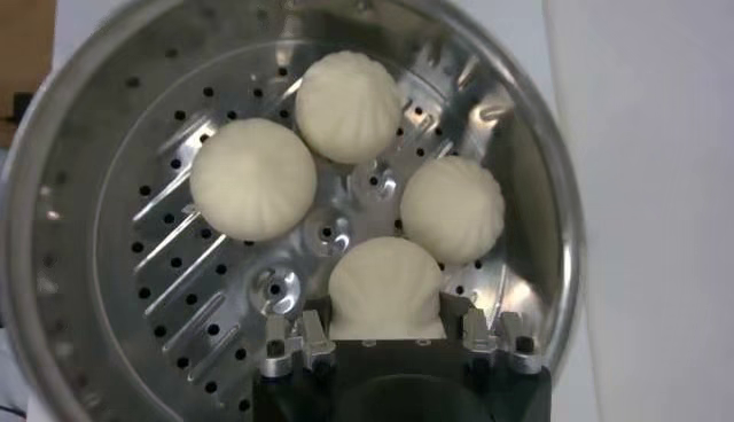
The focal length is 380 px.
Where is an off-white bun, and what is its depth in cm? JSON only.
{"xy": [254, 170], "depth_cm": 21.2}
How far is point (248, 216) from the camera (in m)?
0.22
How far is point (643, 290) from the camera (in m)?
0.45
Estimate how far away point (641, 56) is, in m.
0.47
